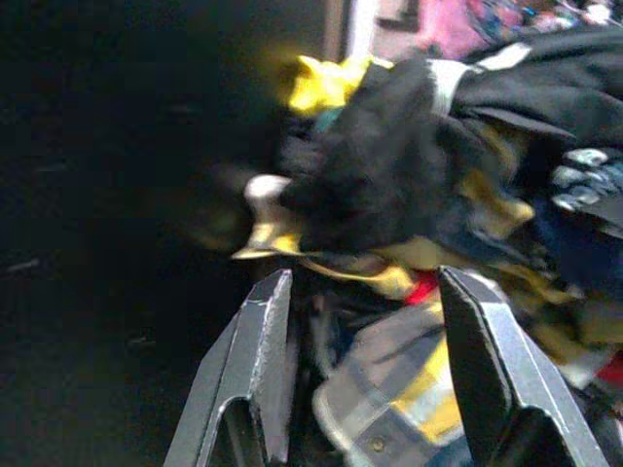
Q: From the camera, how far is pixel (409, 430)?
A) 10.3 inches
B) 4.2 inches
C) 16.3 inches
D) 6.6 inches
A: A) 10.3 inches
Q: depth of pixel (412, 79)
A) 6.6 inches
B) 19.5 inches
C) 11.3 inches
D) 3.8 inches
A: C) 11.3 inches
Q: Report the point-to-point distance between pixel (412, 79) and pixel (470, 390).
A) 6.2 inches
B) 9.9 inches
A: B) 9.9 inches
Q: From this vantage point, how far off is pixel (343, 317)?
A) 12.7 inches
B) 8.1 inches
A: A) 12.7 inches
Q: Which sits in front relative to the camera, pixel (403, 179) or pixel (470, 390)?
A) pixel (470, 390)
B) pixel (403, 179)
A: A) pixel (470, 390)
